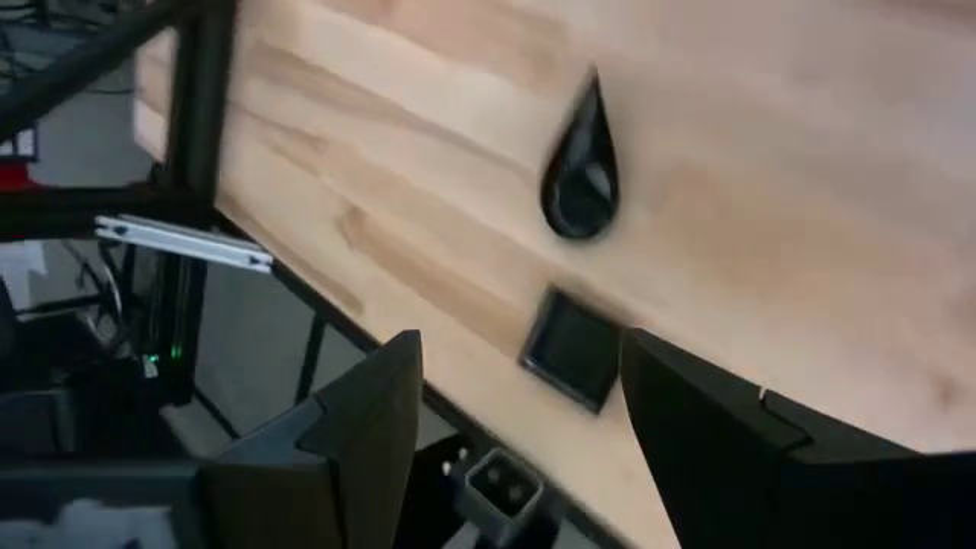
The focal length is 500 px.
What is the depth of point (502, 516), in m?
0.31
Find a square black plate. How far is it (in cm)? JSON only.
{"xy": [571, 353], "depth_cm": 31.2}
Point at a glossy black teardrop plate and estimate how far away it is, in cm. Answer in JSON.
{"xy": [581, 188], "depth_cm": 29.3}
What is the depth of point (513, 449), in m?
0.36
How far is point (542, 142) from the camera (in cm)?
31.1
